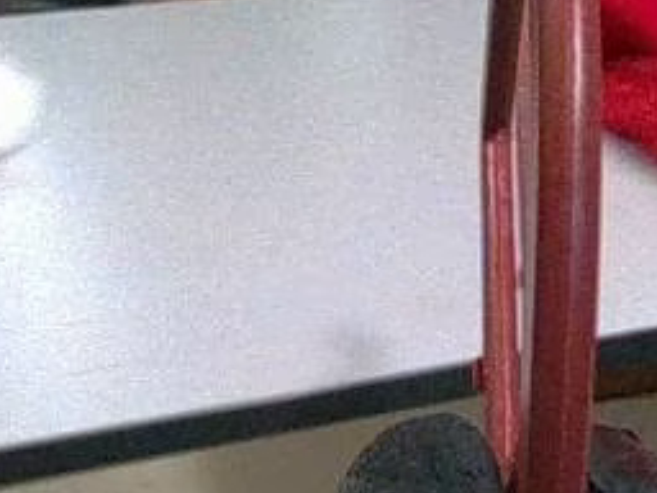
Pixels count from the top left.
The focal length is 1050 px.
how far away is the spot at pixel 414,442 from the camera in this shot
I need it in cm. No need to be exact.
8
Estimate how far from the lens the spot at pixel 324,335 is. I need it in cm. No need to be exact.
36
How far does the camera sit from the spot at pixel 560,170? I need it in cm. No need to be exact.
6
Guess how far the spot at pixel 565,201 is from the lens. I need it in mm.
62
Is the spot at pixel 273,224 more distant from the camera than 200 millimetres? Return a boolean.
True
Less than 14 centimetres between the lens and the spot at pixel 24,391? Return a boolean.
False
